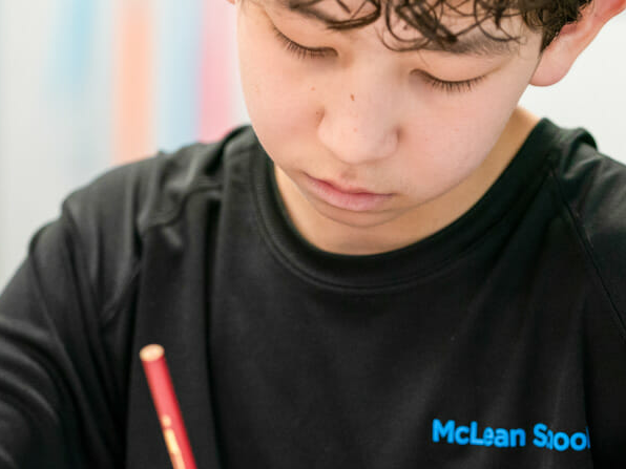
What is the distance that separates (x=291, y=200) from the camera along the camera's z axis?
78 centimetres

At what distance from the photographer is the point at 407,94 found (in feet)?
1.91

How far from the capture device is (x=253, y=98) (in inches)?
24.5

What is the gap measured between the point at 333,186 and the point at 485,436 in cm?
18

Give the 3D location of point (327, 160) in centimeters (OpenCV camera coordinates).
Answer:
(1, -4, 61)

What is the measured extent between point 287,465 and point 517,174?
22 centimetres

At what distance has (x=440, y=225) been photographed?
735mm

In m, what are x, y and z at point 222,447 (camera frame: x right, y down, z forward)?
(-0.05, 0.13, 0.76)

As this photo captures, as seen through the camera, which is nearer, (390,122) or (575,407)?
(390,122)

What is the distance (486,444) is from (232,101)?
230 centimetres

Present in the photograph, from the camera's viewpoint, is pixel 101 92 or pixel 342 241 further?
pixel 101 92

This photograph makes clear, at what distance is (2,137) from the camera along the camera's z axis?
3311 mm

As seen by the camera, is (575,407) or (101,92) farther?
(101,92)

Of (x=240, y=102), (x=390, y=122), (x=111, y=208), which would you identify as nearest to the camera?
(x=390, y=122)

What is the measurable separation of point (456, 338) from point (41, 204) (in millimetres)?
2667

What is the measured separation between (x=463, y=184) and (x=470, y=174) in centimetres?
8

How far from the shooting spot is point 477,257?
718 mm

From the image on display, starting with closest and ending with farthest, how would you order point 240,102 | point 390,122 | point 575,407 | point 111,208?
point 390,122 → point 575,407 → point 111,208 → point 240,102

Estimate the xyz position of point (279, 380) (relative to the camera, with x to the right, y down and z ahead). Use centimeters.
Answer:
(-2, 9, 75)

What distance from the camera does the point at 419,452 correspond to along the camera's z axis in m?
0.71

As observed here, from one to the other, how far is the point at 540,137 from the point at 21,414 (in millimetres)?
350

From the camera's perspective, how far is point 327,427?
2.42 ft

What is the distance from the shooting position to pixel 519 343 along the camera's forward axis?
27.9 inches
